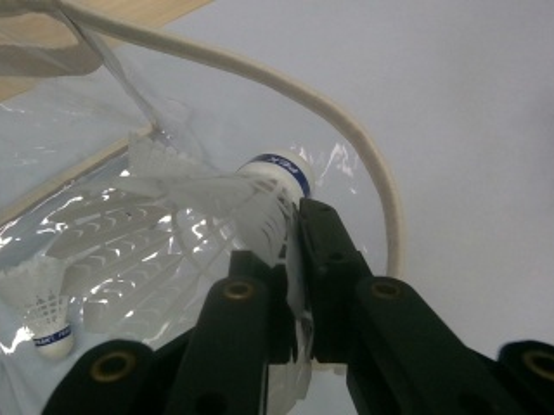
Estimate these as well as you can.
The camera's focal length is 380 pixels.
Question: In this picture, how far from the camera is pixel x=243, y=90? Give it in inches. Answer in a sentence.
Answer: Seen from the camera, pixel x=243, y=90 lies at a depth of 14.7 inches.

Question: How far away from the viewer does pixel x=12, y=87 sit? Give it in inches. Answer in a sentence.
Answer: Looking through the camera, pixel x=12, y=87 is about 12.7 inches away.

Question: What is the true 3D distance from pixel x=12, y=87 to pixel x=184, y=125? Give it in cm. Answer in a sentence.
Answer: Pixel x=12, y=87 and pixel x=184, y=125 are 15.5 centimeters apart.

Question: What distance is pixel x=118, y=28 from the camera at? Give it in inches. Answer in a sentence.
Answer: Pixel x=118, y=28 is at a depth of 5.7 inches.

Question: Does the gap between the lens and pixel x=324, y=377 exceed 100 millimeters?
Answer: yes

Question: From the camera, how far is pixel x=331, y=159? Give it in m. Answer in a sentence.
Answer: Looking through the camera, pixel x=331, y=159 is about 0.378 meters away.

